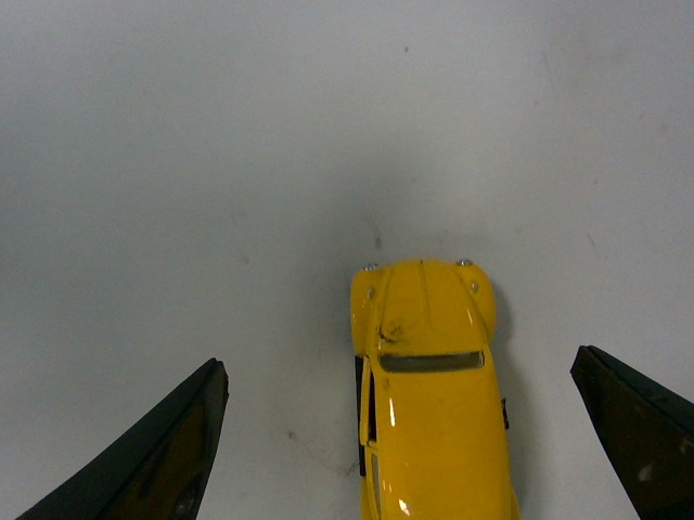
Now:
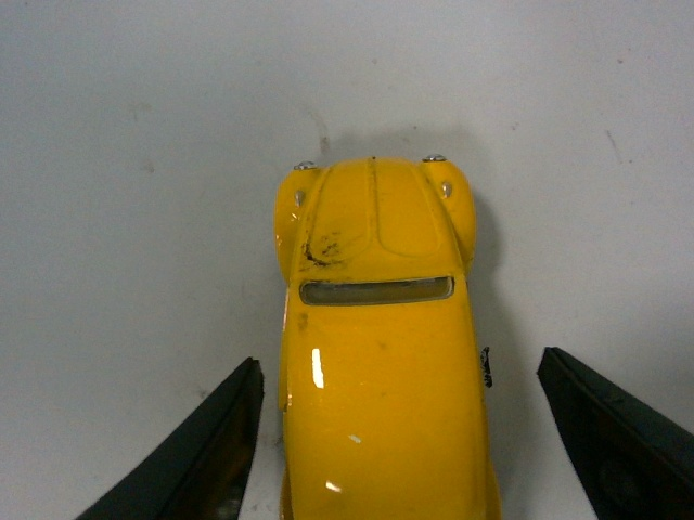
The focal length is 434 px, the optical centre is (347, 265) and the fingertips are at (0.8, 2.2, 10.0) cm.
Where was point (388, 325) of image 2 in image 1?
[443, 386]
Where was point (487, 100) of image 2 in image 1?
[497, 212]
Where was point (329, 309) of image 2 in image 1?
[402, 375]
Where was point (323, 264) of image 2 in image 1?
[392, 342]
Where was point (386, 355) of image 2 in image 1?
[443, 407]
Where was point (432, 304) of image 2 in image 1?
[470, 372]
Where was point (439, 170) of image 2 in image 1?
[468, 272]
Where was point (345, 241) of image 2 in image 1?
[406, 325]
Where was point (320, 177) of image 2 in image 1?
[384, 277]
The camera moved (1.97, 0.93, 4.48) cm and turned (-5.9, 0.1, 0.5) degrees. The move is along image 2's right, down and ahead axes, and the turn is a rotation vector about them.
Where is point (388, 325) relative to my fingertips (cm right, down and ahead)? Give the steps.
Match in image 1: (443, 386)
Lens distortion: small
Corrected for the turn = (443, 386) rotated by (5.9, -0.1, -0.5) degrees = (441, 338)
Disparity in x = 441 − 388 = 53 px
Pixels from centre = 441 − 347 = 94 px
Depth = (focal length × move right − pixels from centre × move ahead) / disparity = (434 × 1.97 − 94 × 4.48) / 53 = (854.98 − 421.12) / 53 = 433.86 / 53 = 8.2 cm
Right of the camera = (x − centre x) × depth / focal length = (388 − 347) × 8.2 / 434 = 0.8 cm
Down from the camera = (y − centre y) × depth / focal length = (325 − 265) × 8.2 / 434 = 1.1 cm
From the fingertips = (right, down, depth) − fingertips = (0.8, 1.1, 8.2) − (0.8, 2.2, 10.0) = (0.0, -1.1, -1.8) cm
Is that point where the fingertips would close? no
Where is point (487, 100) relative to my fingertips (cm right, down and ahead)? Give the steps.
Match in image 1: (497, 212)
Lens distortion: small
Corrected for the turn = (497, 212) rotated by (5.9, -0.1, -0.5) degrees = (498, 165)
Disparity in y = 165 − 100 = 65 px
Pixels from centre = 165 − 265 = -100 px
Depth = (focal length × move down − pixels from centre × move ahead) / disparity = (434 × 0.93 − (-100) × 4.48) / 65 = (403.62 − (-448)) / 65 = 851.62 / 65 = 13.1 cm
Right of the camera = (x − centre x) × depth / focal length = (487 − 347) × 13.1 / 434 = 4.2 cm
Down from the camera = (y − centre y) × depth / focal length = (100 − 265) × 13.1 / 434 = -5.0 cm
From the fingertips = (right, down, depth) − fingertips = (4.2, -5.0, 13.1) − (0.8, 2.2, 10.0) = (3.4, -7.2, 3.1) cm
Is that point where the fingertips would close? no
